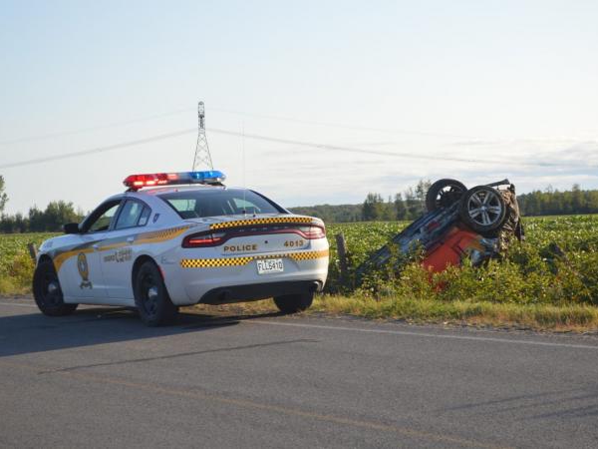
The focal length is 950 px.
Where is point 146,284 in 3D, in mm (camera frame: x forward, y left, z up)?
(11282, 1808, -713)

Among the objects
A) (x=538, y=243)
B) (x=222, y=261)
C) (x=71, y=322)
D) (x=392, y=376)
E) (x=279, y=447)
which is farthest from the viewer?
(x=538, y=243)

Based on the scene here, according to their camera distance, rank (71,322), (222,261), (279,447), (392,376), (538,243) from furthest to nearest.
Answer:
(538,243)
(71,322)
(222,261)
(392,376)
(279,447)

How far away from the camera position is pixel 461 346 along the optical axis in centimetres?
859

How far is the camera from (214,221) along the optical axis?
10.7 metres

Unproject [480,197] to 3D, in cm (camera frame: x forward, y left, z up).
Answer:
(1550, -297, 45)

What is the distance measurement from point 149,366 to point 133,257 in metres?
3.31

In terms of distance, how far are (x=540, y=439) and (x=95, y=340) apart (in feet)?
20.2

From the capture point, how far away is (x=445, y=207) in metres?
16.0

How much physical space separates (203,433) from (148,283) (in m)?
5.61

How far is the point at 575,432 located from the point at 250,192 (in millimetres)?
7127

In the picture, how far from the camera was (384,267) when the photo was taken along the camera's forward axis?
48.8 feet

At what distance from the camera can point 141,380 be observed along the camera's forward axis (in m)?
7.64

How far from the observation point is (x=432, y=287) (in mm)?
13860

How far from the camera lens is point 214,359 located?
847 cm

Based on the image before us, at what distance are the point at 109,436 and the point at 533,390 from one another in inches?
112

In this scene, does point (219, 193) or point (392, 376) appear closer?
point (392, 376)

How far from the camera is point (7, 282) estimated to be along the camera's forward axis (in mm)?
20294

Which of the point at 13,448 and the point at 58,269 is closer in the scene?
the point at 13,448

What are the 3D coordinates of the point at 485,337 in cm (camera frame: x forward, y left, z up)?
(915, -180, -109)

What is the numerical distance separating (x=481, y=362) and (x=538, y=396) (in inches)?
54.9

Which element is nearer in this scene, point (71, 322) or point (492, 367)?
point (492, 367)

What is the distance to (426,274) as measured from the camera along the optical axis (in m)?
14.1
